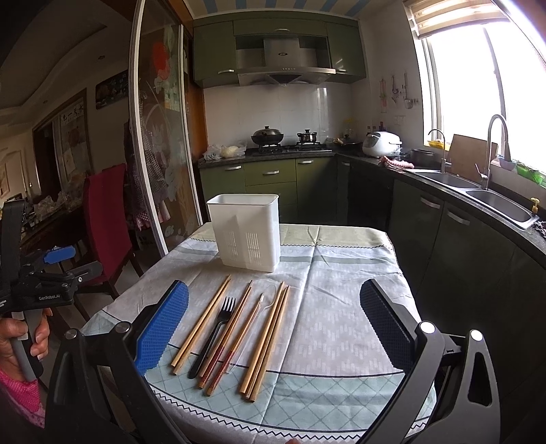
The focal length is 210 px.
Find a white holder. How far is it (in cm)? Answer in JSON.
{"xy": [246, 232], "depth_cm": 41.9}
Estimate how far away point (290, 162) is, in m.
1.818
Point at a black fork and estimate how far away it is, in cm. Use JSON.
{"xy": [214, 333], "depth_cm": 30.3}
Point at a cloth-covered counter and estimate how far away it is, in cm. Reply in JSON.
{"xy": [341, 307], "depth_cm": 33.7}
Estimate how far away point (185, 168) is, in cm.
152.5
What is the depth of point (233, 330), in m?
0.313
